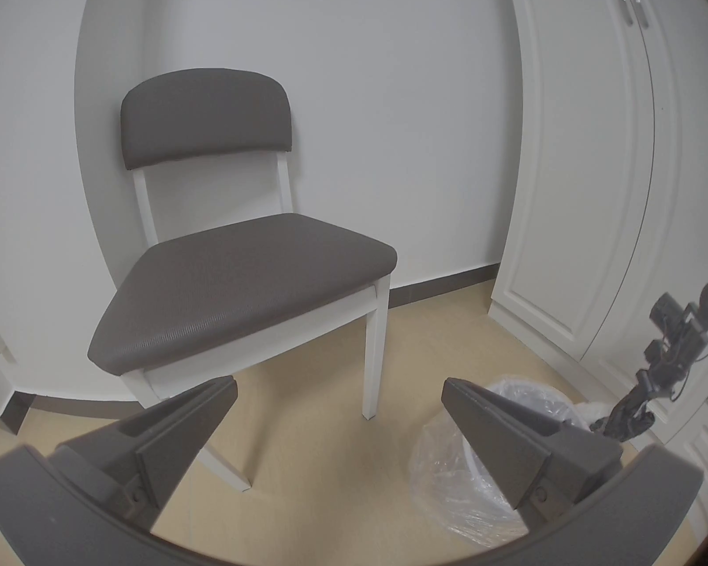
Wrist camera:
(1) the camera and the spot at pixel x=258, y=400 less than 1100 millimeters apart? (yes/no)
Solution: yes
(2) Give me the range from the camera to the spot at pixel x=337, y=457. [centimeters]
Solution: The camera is 43.9 centimeters from the spot at pixel x=337, y=457.
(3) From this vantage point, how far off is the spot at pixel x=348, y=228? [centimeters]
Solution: Depth: 71.2 centimeters.
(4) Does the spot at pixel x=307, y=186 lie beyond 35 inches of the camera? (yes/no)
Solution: no
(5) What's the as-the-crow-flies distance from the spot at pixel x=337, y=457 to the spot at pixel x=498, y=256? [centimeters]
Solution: Somewhere around 115.6 centimeters.
